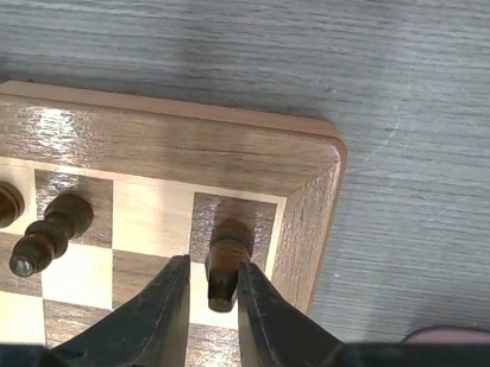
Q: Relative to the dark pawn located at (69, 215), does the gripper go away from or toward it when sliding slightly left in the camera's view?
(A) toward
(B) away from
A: (A) toward
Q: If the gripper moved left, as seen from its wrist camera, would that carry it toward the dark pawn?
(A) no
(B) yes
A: (B) yes
